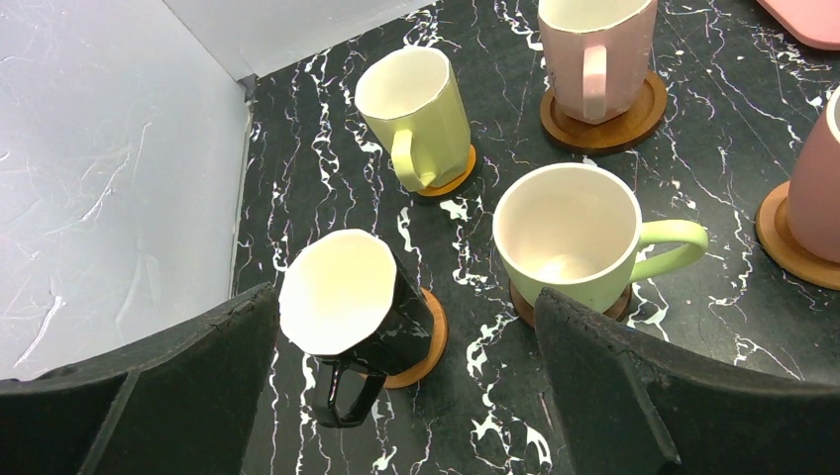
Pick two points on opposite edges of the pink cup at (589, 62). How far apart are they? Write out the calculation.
Actual size ~ 7.7 cm
Edge pixels: (547, 62), (648, 62)
Size in pixels = 648 - 547 = 101 px
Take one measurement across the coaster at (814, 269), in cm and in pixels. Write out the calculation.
Actual size ~ 6.8 cm
Edge pixels: (766, 198), (819, 285)
Size in pixels = sqrt((819 - 766)**2 + (285 - 198)**2) = 102 px
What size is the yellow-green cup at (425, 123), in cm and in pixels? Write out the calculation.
Actual size ~ 12.5 cm
Edge pixels: (386, 55), (457, 177)
Size in pixels = sqrt((457 - 386)**2 + (177 - 55)**2) = 141 px
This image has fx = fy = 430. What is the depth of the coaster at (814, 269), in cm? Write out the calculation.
Depth = focal length * actual size / size in pixels = 430 * 6.8 / 102 = 28.7 cm
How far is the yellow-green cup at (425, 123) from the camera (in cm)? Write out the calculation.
Depth = focal length * actual size / size in pixels = 430 * 12.5 / 141 = 38.1 cm
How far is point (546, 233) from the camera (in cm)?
30.3
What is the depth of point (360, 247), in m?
0.277
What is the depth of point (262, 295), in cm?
13.3
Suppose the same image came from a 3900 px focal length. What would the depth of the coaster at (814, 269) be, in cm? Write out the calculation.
Depth = focal length * actual size / size in pixels = 3900 * 6.8 / 102 = 260.0 cm
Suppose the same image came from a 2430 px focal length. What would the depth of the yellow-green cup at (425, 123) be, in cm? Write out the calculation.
Depth = focal length * actual size / size in pixels = 2430 * 12.5 / 141 = 215.4 cm
